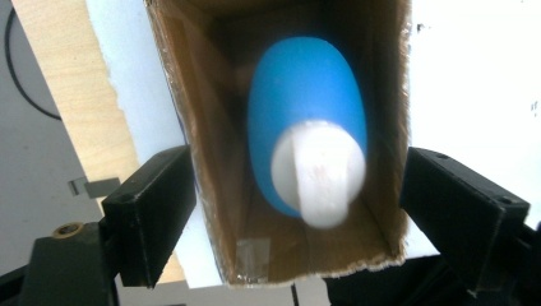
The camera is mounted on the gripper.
**Need to know if pixel 54,107 is further from the camera than pixel 456,77.**
Yes

**Give the pixel coordinates of the box.**
211,128

**Can the camera see the bottle right now?**
Yes

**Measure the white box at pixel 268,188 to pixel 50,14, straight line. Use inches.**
No white box in this image

